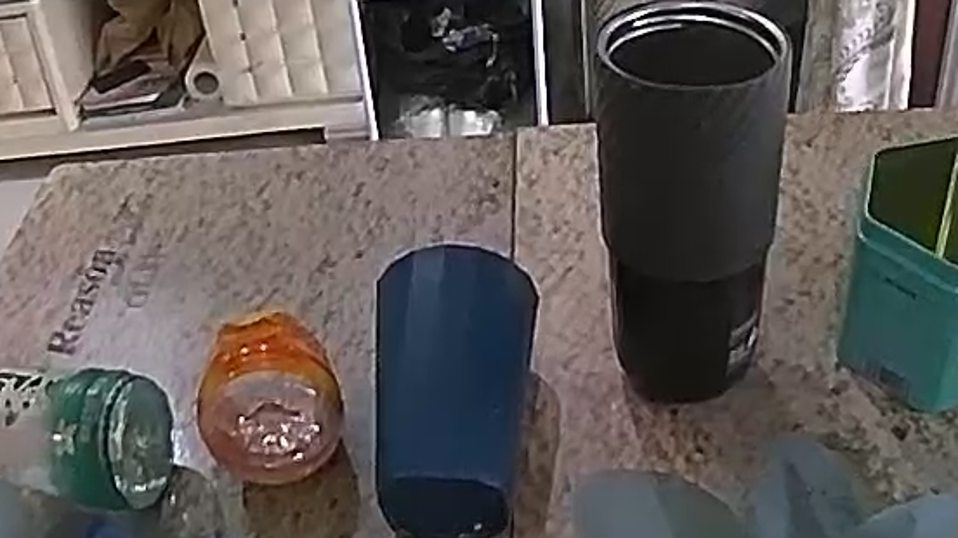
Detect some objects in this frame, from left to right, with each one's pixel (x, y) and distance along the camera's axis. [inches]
- orange bottle: [269, 405], 17.1 in
- black tumbler: [691, 98], 14.8 in

